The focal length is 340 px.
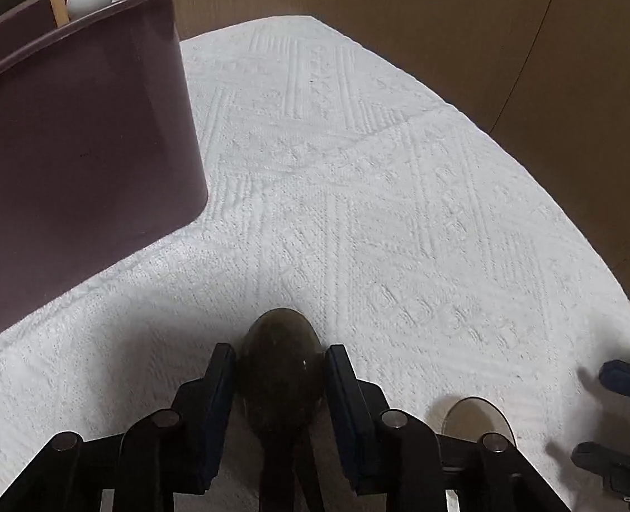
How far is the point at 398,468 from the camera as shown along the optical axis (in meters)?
0.06

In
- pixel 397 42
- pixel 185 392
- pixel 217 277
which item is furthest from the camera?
pixel 397 42

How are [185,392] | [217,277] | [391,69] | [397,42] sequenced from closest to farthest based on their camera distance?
1. [185,392]
2. [217,277]
3. [391,69]
4. [397,42]

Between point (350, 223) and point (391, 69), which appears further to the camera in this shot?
point (391, 69)

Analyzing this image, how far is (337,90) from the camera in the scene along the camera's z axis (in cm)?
20.1

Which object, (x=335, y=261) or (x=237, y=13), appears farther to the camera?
(x=237, y=13)

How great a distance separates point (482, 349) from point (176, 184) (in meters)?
0.14

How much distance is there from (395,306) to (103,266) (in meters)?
0.13

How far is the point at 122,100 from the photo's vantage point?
82mm

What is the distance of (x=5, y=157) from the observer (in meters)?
0.07

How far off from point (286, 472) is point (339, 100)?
0.640ft

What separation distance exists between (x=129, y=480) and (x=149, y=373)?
68 millimetres

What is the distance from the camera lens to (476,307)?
139 mm

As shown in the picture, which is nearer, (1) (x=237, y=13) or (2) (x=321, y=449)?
(2) (x=321, y=449)

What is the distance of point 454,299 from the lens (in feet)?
0.46

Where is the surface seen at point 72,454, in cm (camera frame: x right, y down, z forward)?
(-5.5, 4.6, 5.5)

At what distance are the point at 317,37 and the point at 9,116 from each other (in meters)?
0.24

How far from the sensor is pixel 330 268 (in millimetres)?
142

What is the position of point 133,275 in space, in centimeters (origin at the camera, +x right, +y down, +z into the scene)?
(-7.7, 0.8, 13.2)

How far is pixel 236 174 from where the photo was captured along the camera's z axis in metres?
0.16

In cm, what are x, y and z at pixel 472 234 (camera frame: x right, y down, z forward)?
(7.8, -1.1, 15.7)

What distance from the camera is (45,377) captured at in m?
0.10

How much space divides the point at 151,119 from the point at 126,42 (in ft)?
0.10
